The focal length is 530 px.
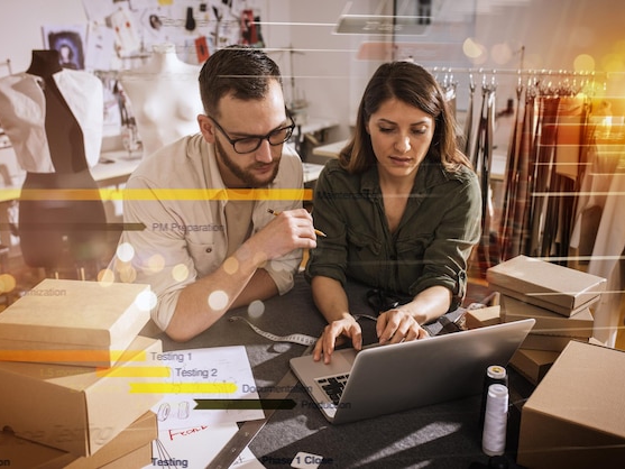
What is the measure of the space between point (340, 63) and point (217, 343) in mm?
510

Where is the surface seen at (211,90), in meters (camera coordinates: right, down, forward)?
(-0.16, -0.22, 0.82)

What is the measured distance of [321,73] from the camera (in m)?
0.79

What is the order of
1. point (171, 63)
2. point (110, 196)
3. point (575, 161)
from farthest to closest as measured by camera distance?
1. point (575, 161)
2. point (110, 196)
3. point (171, 63)

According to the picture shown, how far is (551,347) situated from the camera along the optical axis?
0.88 m

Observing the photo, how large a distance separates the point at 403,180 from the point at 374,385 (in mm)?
581

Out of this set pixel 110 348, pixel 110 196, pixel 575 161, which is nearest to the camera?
pixel 110 348

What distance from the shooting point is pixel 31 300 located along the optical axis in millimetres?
715

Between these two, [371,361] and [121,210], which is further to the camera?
[121,210]

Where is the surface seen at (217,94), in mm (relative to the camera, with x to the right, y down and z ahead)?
(-151, -220, 834)

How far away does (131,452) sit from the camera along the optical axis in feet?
2.28

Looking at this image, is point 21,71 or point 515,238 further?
point 515,238

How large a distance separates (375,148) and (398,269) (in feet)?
0.93

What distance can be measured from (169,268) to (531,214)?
969 mm

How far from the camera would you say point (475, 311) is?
1.00 m

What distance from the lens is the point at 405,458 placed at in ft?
2.27

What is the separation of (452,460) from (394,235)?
22.3 inches

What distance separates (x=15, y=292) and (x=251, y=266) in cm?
39

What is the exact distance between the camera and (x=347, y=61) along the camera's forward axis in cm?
79

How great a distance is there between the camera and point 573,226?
4.29ft

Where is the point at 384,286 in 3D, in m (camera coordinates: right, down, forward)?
(0.16, 0.12, 1.18)

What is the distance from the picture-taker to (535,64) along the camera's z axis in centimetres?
109

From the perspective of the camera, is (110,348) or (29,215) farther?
(29,215)
